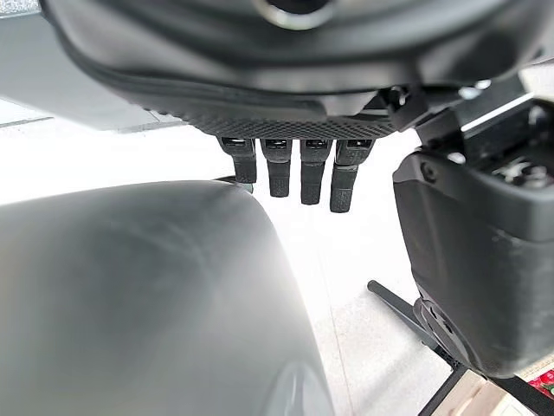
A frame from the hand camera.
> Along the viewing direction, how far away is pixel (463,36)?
about 48 millimeters
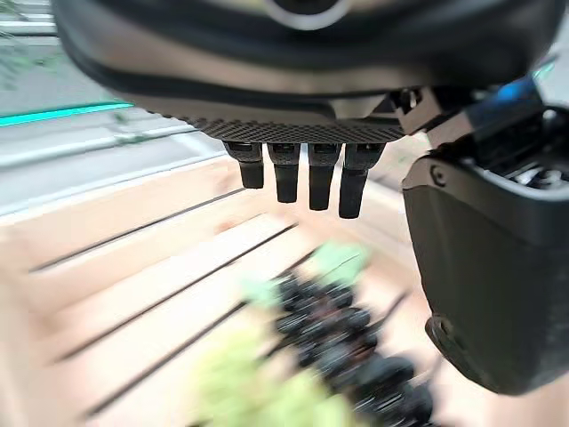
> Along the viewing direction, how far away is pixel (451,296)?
about 77 millimeters
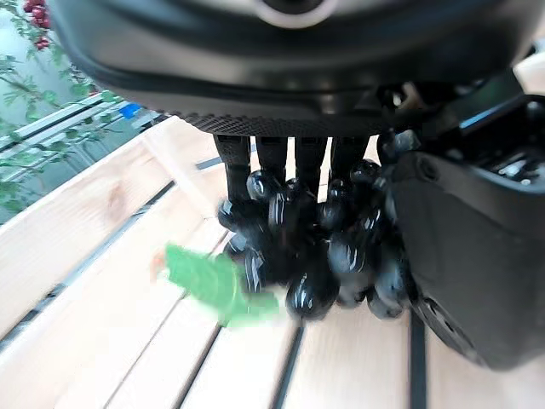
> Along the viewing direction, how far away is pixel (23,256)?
about 213 millimeters
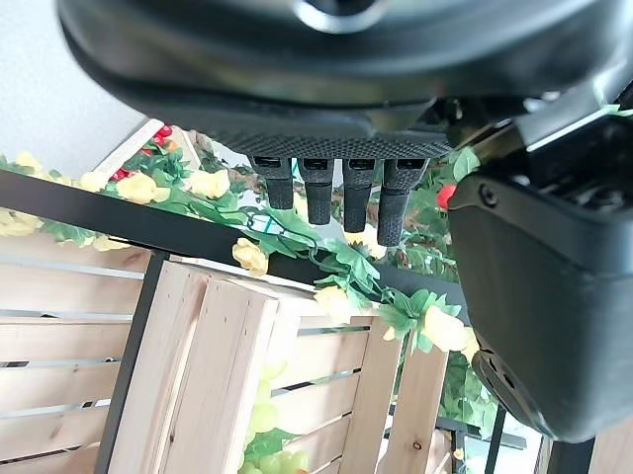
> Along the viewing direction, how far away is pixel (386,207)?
about 155 millimeters
